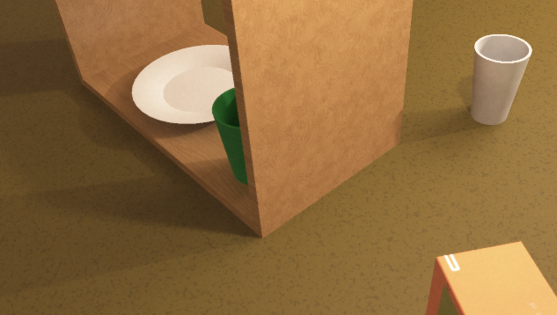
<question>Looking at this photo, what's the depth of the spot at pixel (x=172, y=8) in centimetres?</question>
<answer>It's about 95.3 cm away.</answer>
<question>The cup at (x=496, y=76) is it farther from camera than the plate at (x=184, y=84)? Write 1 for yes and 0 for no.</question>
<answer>0</answer>
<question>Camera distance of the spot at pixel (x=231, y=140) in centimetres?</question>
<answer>65.5 cm, roughly.</answer>
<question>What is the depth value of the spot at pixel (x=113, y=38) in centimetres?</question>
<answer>Close to 90.7 cm.</answer>
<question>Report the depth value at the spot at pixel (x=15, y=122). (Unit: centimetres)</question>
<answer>About 85.8 cm from the camera.</answer>
